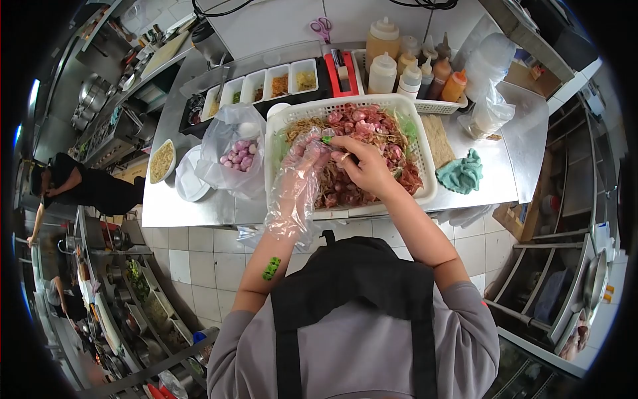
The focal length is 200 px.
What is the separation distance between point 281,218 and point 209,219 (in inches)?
13.00

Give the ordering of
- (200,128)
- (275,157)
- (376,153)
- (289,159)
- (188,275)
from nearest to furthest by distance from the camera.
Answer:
1. (376,153)
2. (289,159)
3. (275,157)
4. (200,128)
5. (188,275)

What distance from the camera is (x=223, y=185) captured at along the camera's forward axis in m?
0.408

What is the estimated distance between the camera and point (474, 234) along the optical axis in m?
1.087

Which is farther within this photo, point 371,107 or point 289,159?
point 371,107

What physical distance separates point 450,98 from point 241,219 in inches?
26.09

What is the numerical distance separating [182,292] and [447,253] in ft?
6.355

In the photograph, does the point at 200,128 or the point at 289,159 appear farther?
the point at 200,128

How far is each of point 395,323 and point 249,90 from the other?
2.149 feet

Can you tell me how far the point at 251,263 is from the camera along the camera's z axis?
364 millimetres

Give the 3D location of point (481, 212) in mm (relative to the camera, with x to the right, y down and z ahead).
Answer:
(527, 27, 523)

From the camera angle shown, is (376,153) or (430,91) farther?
(430,91)

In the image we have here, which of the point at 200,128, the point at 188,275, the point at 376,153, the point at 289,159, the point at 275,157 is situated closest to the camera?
the point at 376,153

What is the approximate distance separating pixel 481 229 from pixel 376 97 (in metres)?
1.228

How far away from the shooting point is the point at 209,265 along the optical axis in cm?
138.0

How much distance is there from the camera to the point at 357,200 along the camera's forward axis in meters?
0.424

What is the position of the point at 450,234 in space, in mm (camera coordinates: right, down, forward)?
(837, 196, 1134)

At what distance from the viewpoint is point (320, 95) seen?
1.608ft

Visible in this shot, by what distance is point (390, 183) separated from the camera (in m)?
0.313

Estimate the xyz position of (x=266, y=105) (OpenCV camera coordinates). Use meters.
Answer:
(-0.161, -0.285, 0.521)

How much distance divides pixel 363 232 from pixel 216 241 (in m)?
1.081

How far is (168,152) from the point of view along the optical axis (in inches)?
21.15

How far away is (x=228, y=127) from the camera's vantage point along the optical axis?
0.469 metres
